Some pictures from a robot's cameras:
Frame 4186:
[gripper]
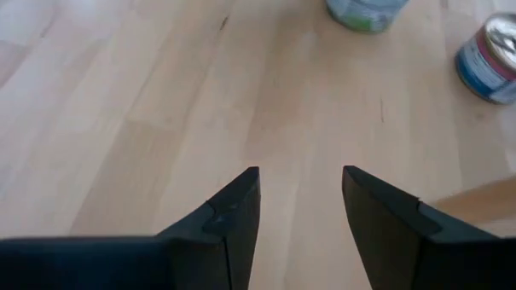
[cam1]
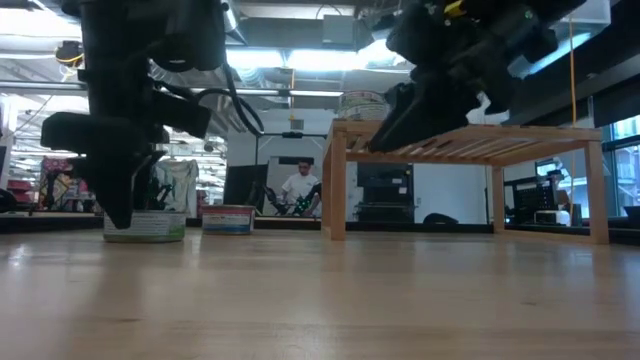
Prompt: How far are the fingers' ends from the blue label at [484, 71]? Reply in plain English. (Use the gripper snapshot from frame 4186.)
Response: 26.7 cm away.

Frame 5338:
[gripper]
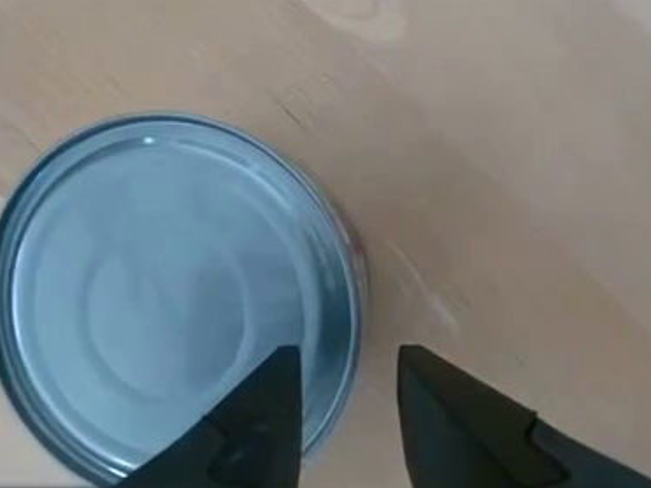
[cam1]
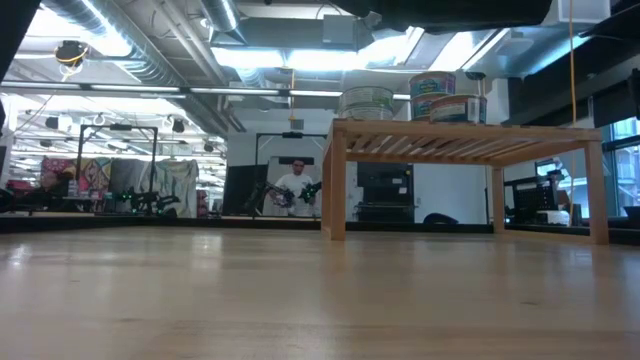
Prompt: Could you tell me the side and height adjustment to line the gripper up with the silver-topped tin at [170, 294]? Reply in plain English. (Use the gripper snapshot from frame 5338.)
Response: Correction is 4.1 cm left and 0.4 cm up.

